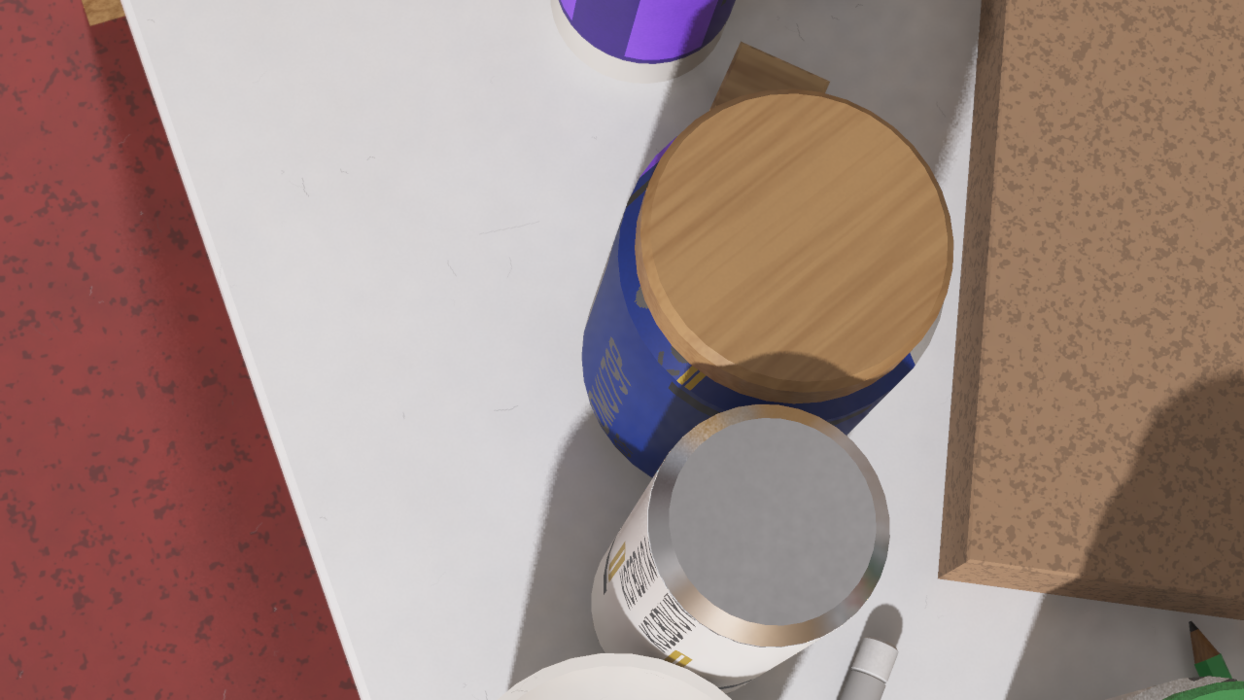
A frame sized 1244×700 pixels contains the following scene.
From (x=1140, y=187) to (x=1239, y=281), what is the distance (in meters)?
0.038

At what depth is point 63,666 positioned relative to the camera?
3.746 feet

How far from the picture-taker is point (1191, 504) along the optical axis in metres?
0.561

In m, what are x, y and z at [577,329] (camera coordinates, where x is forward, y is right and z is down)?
(0.587, -0.013, -0.006)

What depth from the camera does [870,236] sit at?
47.6cm

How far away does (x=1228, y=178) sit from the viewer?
58.8cm

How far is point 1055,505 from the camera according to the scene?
557 millimetres

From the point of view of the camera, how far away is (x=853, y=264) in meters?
0.474

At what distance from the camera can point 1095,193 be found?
1.909 ft

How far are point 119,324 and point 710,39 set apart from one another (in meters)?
0.681

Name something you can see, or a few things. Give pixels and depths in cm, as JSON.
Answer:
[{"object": "can", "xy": [744, 546], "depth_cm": 43.9}]

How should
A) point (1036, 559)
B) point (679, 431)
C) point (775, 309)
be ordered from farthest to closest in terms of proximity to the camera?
point (1036, 559) → point (679, 431) → point (775, 309)

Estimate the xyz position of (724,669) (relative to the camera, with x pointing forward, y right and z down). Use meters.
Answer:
(0.481, 0.024, 0.074)

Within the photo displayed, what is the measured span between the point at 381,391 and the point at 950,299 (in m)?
0.167

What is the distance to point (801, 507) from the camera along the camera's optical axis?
44.3 cm

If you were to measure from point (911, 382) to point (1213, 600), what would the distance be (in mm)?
103

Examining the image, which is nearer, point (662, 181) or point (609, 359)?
point (662, 181)
